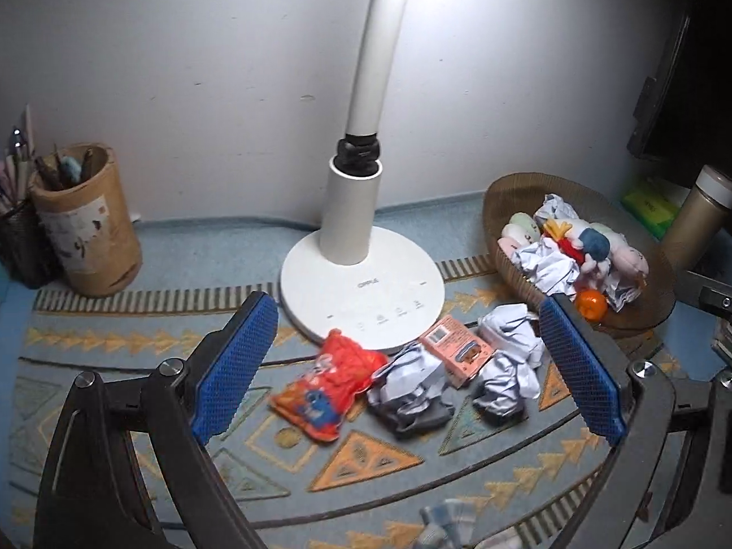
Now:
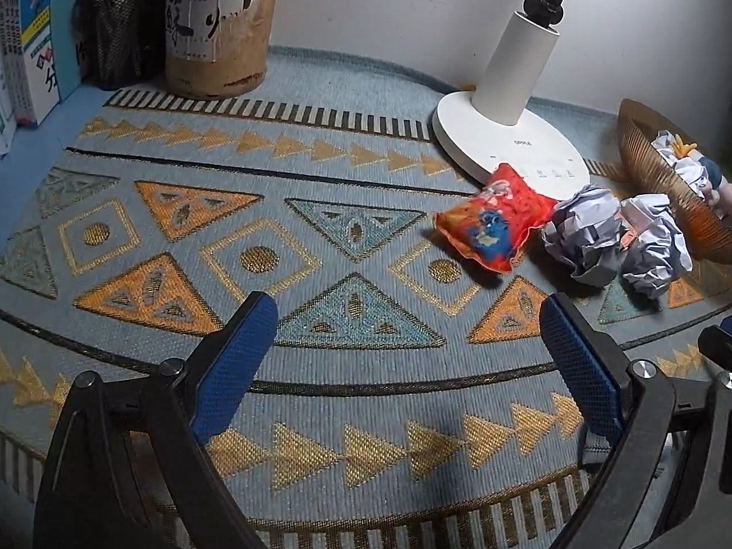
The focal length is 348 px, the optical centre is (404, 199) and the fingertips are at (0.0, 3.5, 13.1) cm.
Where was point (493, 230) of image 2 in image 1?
[318, 405]
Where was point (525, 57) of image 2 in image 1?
[351, 204]
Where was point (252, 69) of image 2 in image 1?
[126, 266]
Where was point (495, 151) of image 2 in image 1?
[333, 308]
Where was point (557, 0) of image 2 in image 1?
[368, 139]
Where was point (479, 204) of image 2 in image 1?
[303, 386]
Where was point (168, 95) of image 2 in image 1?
[74, 295]
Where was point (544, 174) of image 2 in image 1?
[385, 318]
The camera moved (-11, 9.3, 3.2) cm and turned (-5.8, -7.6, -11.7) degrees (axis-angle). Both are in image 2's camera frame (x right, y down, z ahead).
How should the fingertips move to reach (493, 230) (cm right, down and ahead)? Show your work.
Match in image 1: (318, 405)
Lens distortion: too large to triangulate
Depth: about 19.8 cm
Right of the camera = (x - centre x) * depth / focal length = (493 - 404) * 19.8 / 348 = 5.1 cm
Down from the camera = (y - centre y) * depth / focal length = (230 - 199) * 19.8 / 348 = 1.8 cm
From the fingertips = (right, down, depth) - fingertips = (5.1, 1.8, 19.8) - (0.0, 3.5, 13.1) = (5.1, -1.7, 6.7) cm
Would closing now pinch that exact spot? no
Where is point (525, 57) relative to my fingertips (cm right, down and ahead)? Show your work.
Match in image 1: (351, 204)
Lens distortion: too large to triangulate
Depth: about 26.7 cm
Right of the camera: about 10.3 cm
Down from the camera: about -12.1 cm
From the fingertips = (right, down, depth) - fingertips = (10.3, -12.1, 26.7) - (0.0, 3.5, 13.1) = (10.3, -15.6, 13.6) cm
Would closing now pinch that exact spot? no
